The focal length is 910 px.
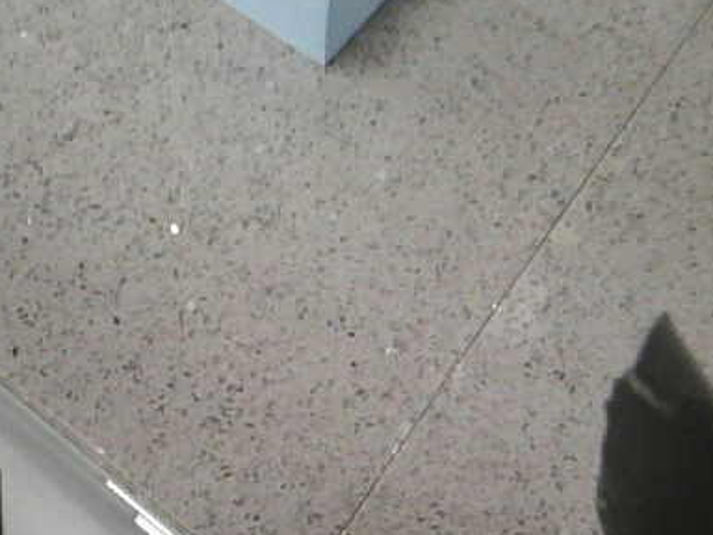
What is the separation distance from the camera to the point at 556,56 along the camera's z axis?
0.37 meters

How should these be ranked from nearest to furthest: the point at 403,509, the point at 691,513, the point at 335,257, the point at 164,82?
the point at 691,513 → the point at 403,509 → the point at 335,257 → the point at 164,82

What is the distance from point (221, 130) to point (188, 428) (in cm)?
11.4

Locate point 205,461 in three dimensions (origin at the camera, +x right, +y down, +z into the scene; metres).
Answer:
(-0.049, 0.062, 0.297)

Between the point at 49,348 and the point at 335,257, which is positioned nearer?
the point at 49,348

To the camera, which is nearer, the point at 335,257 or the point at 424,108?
the point at 335,257

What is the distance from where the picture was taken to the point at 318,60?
35.9 centimetres

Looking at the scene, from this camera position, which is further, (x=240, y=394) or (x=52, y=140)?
(x=52, y=140)

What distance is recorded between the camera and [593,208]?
0.35m

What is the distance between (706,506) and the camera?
0.312 ft

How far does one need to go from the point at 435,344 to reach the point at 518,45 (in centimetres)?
13.4

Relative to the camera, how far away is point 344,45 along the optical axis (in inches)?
14.37

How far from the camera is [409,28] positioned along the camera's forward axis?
0.37m

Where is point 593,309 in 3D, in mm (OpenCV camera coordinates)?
(82, 14, 330)

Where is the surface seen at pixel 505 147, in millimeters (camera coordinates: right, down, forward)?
(57, -46, 354)

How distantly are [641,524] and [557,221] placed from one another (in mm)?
241

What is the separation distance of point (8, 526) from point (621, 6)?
92.8 centimetres

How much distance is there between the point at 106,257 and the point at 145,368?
0.145 feet

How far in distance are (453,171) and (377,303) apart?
6.2 cm

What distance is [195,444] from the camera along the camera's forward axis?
0.978ft

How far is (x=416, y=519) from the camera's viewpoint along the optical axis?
0.972ft

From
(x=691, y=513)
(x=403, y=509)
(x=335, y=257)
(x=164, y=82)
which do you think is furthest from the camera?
(x=164, y=82)

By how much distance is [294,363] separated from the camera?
0.31 m
